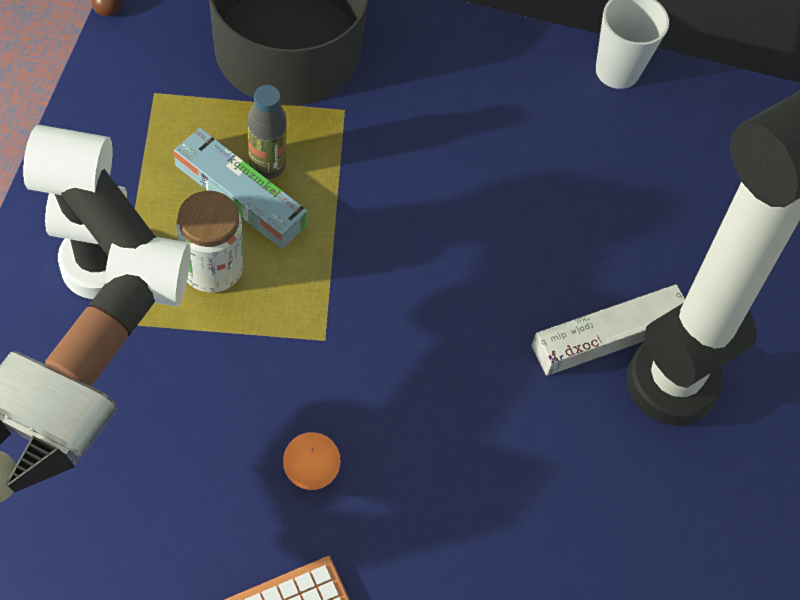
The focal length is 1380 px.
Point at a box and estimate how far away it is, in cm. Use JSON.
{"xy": [242, 187], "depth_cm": 167.7}
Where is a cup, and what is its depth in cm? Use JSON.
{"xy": [633, 26], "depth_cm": 182.1}
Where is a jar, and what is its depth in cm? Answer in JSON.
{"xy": [211, 240], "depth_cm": 154.1}
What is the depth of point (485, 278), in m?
1.685
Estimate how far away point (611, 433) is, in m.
1.600
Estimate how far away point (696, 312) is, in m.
1.443
